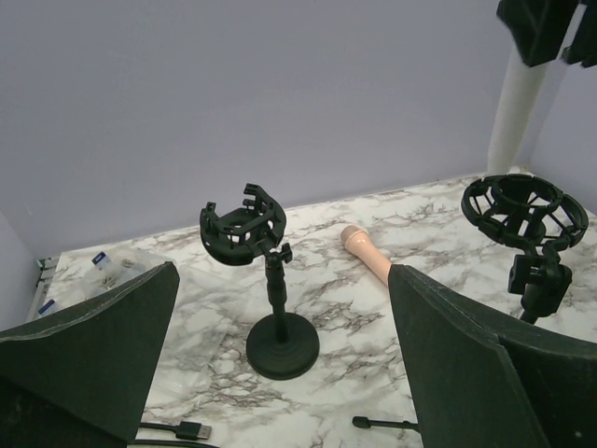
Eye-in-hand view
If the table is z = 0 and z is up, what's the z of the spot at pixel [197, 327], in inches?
0.0 inches
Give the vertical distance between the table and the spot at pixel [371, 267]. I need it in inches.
0.8 inches
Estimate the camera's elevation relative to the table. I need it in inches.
19.0 inches
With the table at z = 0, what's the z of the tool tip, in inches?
14.8 inches
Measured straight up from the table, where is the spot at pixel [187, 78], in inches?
11.8 inches
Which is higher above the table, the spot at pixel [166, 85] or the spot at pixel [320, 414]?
the spot at pixel [166, 85]
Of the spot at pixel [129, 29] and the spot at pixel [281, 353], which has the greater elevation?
the spot at pixel [129, 29]
